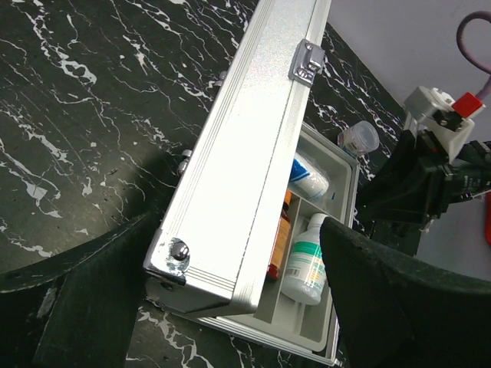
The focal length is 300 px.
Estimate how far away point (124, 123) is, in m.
0.378
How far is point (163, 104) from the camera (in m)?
0.414
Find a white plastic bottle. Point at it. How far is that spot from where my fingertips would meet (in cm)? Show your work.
Where the fingertips would meet: pixel (236, 224), depth: about 14.9 cm
White plastic bottle: pixel (304, 279), depth: about 29.8 cm
Forward = object depth - fingertip depth = 29.8 - 14.9 = 14.9 cm
Right of the fingertips: about 6.6 cm
Down from the fingertips: about 7.4 cm
Straight-line distance = sqrt(forward^2 + right^2 + down^2) = sqrt(14.9^2 + 6.6^2 + 7.4^2) = 17.9 cm
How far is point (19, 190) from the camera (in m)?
0.302
